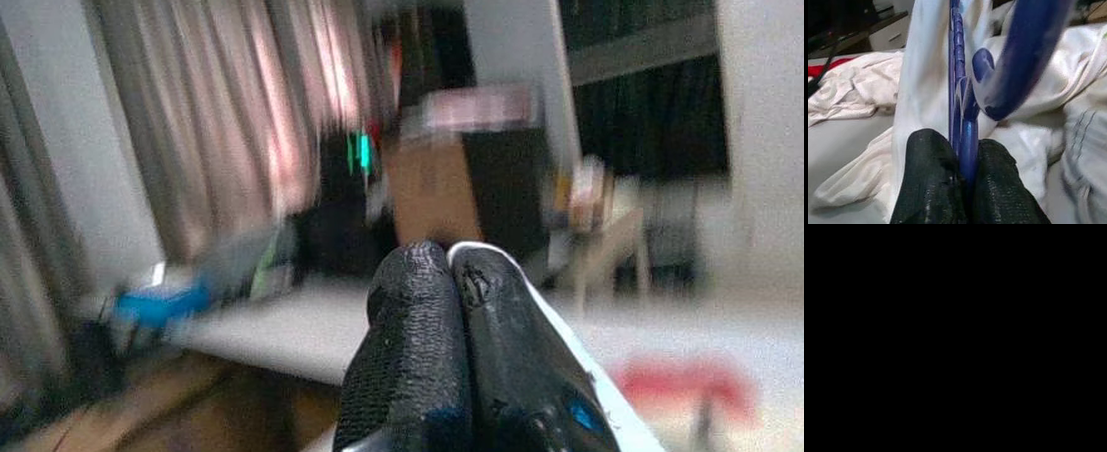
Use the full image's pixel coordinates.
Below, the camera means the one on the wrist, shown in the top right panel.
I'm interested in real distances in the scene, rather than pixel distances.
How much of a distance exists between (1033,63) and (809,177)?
407mm

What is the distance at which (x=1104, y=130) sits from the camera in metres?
0.211

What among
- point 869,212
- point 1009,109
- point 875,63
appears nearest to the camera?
point 1009,109

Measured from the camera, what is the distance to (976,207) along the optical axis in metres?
0.067

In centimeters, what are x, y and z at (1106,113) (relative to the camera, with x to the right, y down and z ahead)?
(10.0, 0.2, 21.2)

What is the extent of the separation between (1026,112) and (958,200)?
0.685 feet

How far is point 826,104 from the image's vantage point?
1.910 ft

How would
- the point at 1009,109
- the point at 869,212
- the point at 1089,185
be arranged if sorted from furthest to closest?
the point at 869,212 > the point at 1089,185 > the point at 1009,109

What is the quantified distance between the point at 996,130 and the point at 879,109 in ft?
1.079

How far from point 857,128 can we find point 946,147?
0.444 m

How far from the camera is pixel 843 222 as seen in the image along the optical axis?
0.982 feet

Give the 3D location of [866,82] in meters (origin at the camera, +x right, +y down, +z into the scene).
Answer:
(-0.188, -0.061, 0.616)

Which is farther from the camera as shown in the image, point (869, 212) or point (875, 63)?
point (875, 63)

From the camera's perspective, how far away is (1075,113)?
232 mm

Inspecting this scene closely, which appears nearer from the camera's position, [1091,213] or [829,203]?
[1091,213]

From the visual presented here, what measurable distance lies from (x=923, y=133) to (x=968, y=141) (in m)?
0.013

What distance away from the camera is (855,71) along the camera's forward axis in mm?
691

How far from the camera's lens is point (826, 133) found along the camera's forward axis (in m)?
0.503

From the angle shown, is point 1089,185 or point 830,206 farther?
point 830,206

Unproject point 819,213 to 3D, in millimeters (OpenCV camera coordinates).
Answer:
(-151, 112, 318)

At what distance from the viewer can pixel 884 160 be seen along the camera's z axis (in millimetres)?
360

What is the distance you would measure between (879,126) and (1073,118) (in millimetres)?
330

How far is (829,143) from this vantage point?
465 mm
